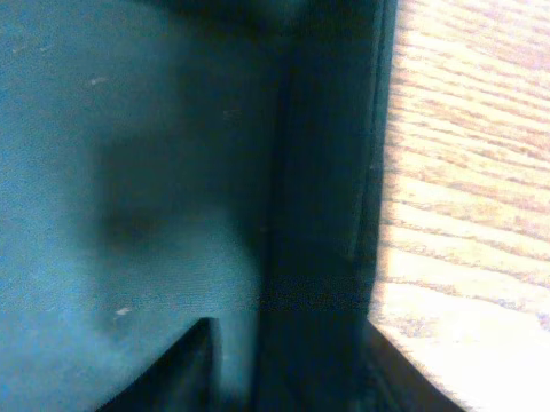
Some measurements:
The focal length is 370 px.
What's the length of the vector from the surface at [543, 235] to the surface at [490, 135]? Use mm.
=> 60 mm
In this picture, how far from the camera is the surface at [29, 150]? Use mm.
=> 125 mm
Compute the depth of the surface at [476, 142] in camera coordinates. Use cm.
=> 17.5 cm
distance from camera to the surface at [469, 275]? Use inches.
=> 6.9 in
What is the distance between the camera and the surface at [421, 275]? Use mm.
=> 167 mm
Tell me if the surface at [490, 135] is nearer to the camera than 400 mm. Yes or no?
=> Yes
